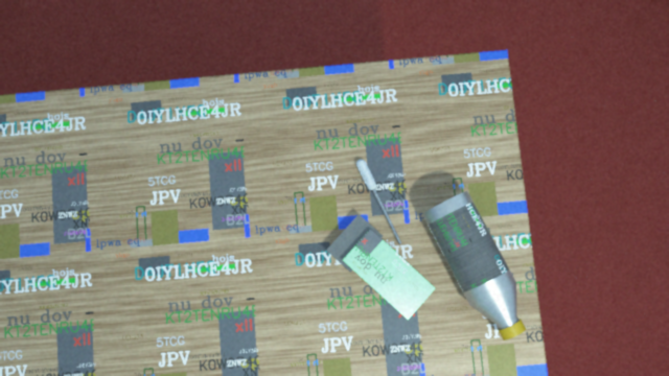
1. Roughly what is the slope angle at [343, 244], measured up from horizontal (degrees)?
0 degrees
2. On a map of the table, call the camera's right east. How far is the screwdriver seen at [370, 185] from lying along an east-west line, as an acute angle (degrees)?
64 degrees
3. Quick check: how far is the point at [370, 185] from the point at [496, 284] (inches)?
7.7 inches
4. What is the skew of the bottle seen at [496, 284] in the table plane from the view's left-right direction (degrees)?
63 degrees
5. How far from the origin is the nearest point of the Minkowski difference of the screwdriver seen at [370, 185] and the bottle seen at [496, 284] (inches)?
1.5 inches
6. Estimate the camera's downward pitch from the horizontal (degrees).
82 degrees
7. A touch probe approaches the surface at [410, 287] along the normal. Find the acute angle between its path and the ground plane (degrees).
80 degrees
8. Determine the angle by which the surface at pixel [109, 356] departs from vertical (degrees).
90 degrees
